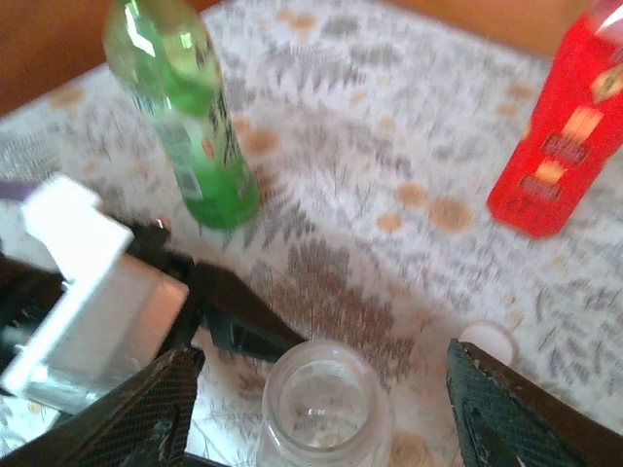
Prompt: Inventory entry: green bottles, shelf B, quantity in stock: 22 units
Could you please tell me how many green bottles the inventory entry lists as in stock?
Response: The inventory entry lists 22 units in stock.

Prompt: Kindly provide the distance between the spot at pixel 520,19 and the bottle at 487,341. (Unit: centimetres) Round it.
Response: ~44 cm.

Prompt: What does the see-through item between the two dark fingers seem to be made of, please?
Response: Probably clear plastic

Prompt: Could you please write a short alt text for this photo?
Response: A gripper reaches toward a pale, clear object on a patterned surface, with a green bottle and a red item nearby.

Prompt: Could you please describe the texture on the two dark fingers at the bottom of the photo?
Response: Ridged, with parallel lines

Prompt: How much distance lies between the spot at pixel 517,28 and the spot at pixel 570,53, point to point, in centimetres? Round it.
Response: ~36 cm.

